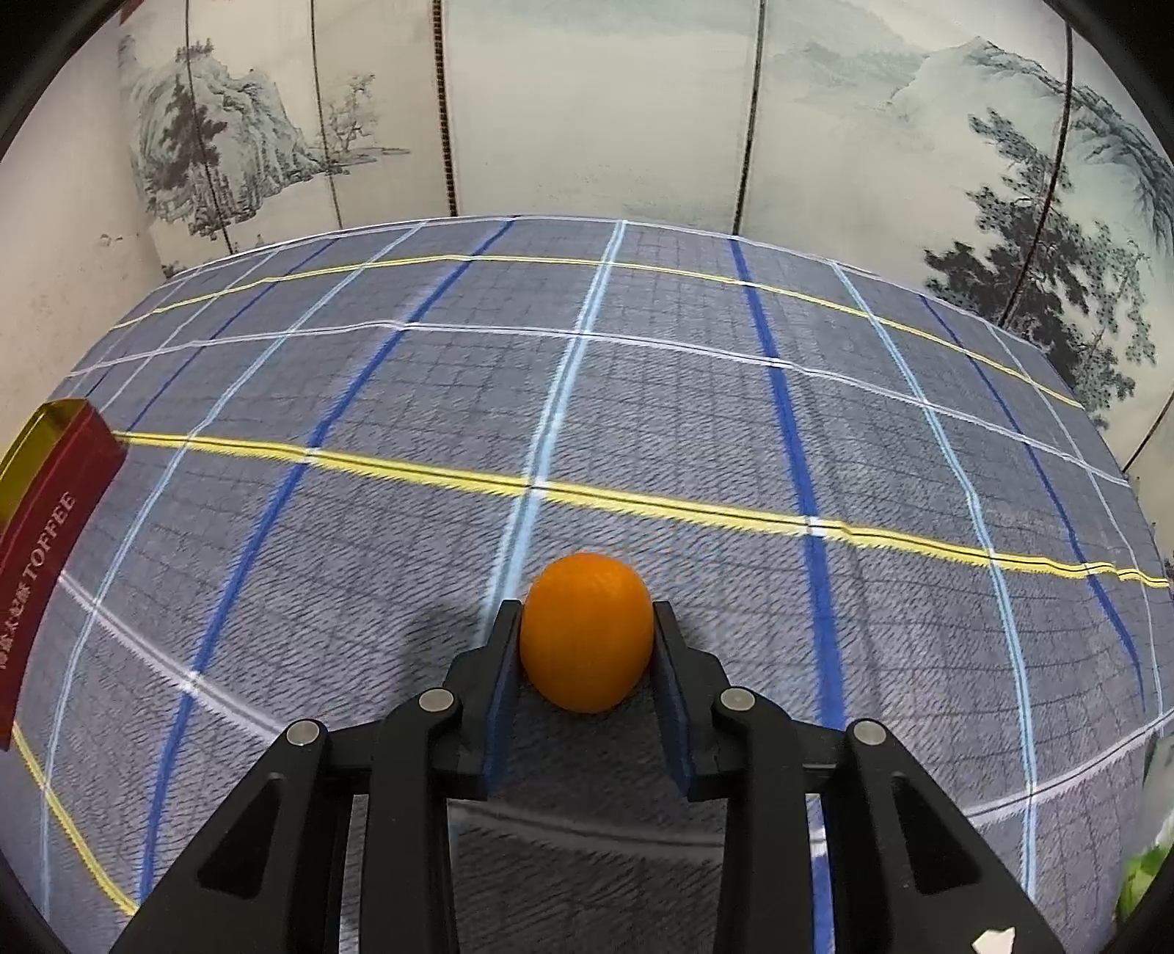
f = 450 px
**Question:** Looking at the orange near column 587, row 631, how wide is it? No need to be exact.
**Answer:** 3 cm

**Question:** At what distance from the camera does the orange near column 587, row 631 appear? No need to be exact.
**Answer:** 10 cm

